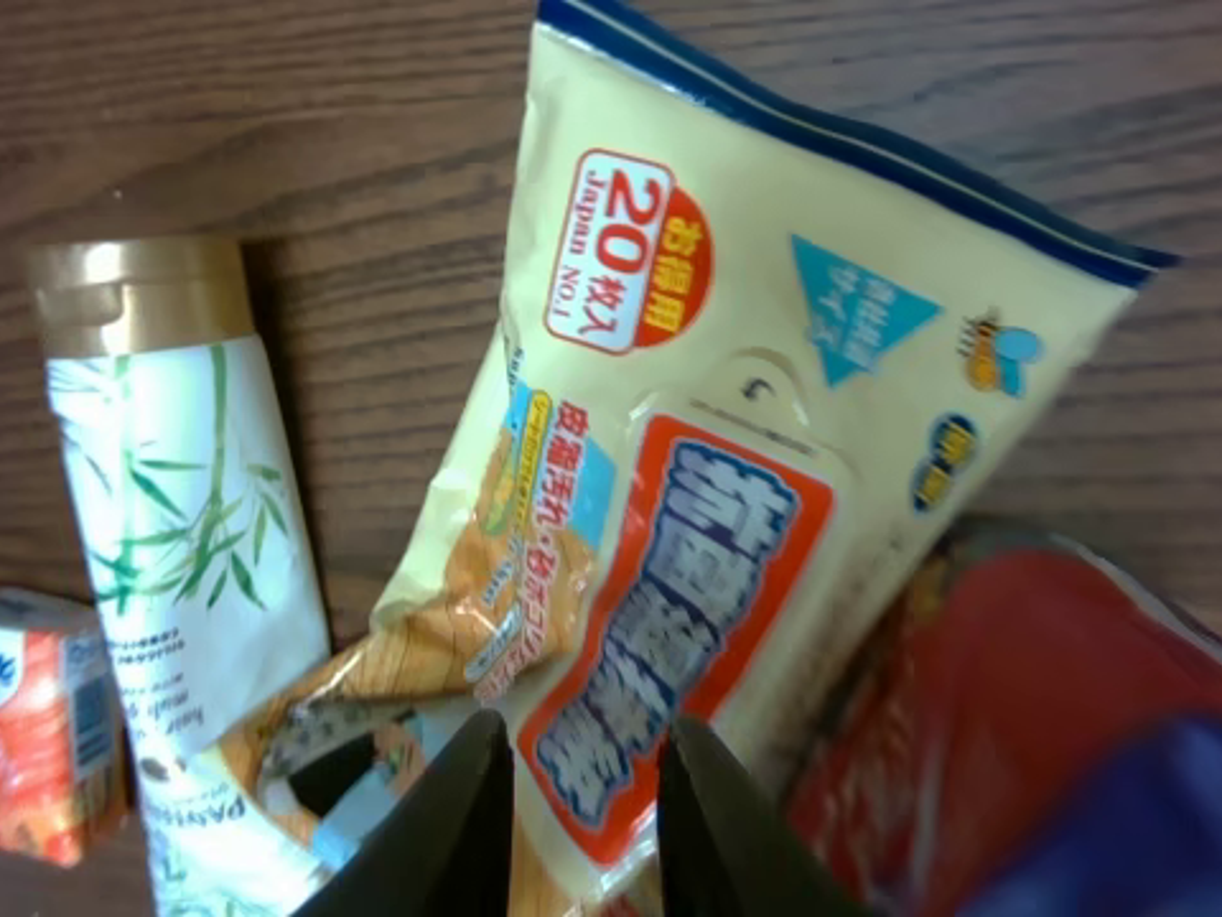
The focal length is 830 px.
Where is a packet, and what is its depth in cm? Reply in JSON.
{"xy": [14, 678], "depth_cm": 23.3}
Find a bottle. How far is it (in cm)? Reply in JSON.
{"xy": [176, 462], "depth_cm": 19.4}
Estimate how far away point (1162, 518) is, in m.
0.186
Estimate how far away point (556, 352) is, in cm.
17.6
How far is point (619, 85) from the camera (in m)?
0.161
